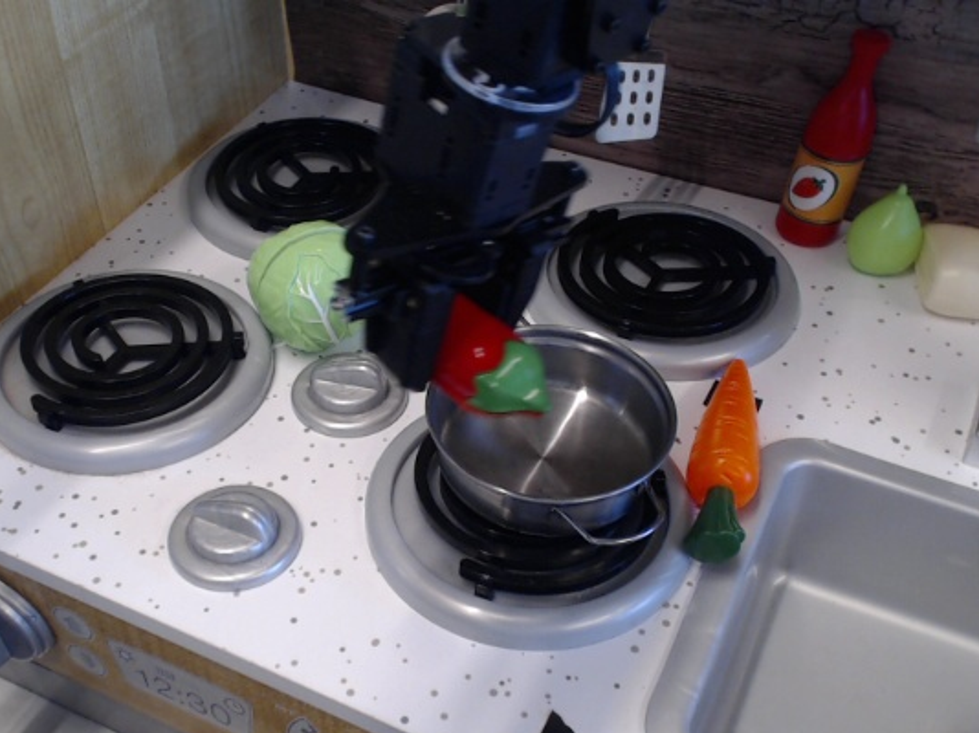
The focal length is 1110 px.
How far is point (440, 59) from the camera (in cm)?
32.0
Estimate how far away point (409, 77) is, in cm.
33.2
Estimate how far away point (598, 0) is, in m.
0.287
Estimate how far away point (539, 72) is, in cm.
30.3
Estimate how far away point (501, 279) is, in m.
0.381
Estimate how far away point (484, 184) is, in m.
0.328
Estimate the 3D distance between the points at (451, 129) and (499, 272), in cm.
6.6
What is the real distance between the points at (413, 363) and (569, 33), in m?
0.115
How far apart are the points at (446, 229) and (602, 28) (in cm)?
7.4
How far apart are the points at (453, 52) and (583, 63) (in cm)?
4.0
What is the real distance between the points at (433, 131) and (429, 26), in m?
0.031
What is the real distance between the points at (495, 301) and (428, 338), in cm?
4.0
